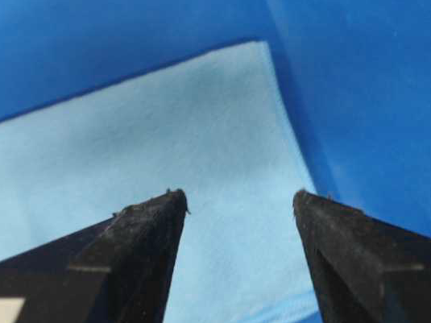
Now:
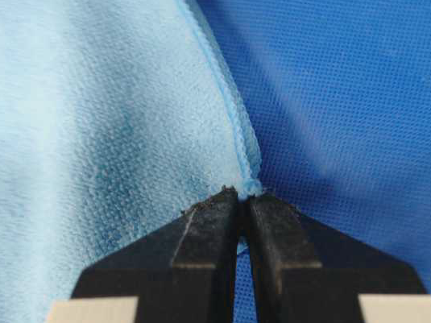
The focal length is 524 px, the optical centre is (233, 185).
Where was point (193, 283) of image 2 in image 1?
on the gripper
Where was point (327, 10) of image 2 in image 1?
[403, 225]
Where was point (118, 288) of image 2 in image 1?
on the gripper
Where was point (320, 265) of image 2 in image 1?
on the gripper
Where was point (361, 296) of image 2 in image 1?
on the gripper
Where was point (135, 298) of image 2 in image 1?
on the gripper
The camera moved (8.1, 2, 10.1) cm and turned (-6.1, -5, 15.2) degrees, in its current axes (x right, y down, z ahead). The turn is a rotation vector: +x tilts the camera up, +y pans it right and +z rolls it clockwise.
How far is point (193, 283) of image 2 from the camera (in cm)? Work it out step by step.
Same point in image 1: it moves with the camera, so can't triangulate
Depth by eye ≈ 8.1 cm
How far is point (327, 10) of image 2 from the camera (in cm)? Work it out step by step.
Same point in image 1: (403, 225)
Lens distortion: small
Without the rotation = (403, 225) rotated by (6.1, 5, -15.2) degrees = (452, 116)
Disparity in x = 452 - 327 = 125 px
Pixels from centre = 452 - 233 = 219 px
Depth = (focal length · move right - pixels from centre · move ahead) / disparity = (524 · 8.1 - 219 · 10.1) / 125 = (4244.4 - 2211.9) / 125 = 2032.5 / 125 = 16.3 cm
